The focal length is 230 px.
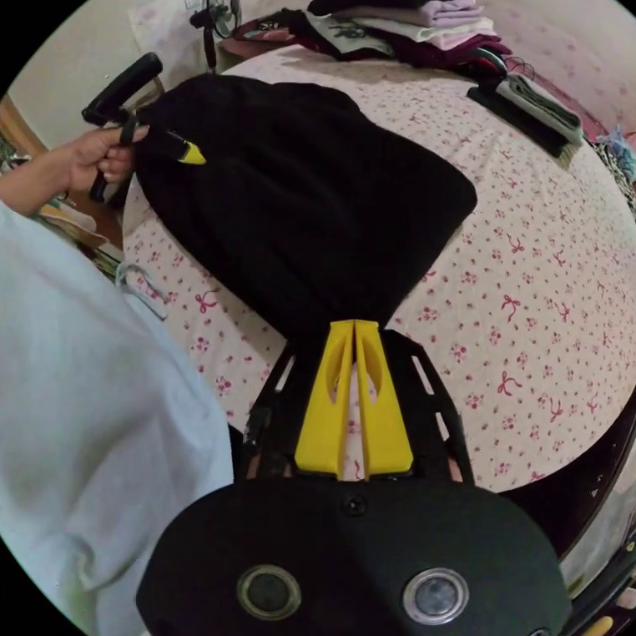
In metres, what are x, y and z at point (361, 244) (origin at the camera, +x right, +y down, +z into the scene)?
(0.045, -0.079, 0.240)

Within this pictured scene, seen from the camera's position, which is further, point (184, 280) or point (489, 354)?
point (184, 280)

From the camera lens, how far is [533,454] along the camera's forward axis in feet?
0.576

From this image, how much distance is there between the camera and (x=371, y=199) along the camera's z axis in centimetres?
24.7

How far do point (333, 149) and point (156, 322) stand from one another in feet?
1.039

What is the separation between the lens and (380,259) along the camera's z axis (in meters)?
0.233

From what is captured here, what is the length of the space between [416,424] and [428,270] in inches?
8.37

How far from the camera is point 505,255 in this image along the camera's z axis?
240mm

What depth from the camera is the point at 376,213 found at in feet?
0.798

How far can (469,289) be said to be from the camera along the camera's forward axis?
23.5 centimetres

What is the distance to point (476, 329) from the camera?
224 mm

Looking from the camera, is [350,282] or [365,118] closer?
[350,282]

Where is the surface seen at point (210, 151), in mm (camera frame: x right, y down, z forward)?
(-177, -258, 298)

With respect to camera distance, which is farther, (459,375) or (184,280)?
(184,280)

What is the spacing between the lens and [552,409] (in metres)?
0.185

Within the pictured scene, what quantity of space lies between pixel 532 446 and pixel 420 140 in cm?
48.6

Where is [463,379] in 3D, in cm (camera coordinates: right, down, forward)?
(15.5, 6.6, 21.3)

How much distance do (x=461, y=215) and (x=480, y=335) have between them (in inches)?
5.71

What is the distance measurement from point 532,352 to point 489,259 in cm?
13.3

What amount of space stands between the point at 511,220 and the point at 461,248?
4.75 inches

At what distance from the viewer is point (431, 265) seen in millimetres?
235
